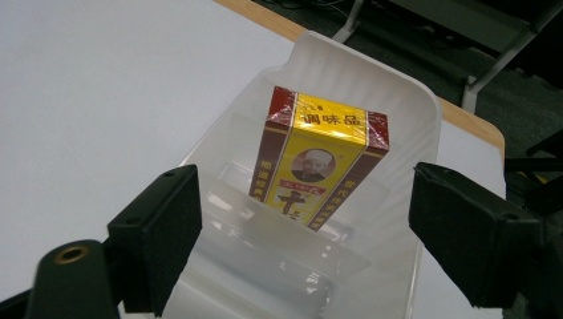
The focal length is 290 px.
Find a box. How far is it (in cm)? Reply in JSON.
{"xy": [325, 136], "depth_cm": 13.2}
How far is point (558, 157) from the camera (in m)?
1.081
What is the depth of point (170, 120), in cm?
27.1
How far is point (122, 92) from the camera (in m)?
0.277
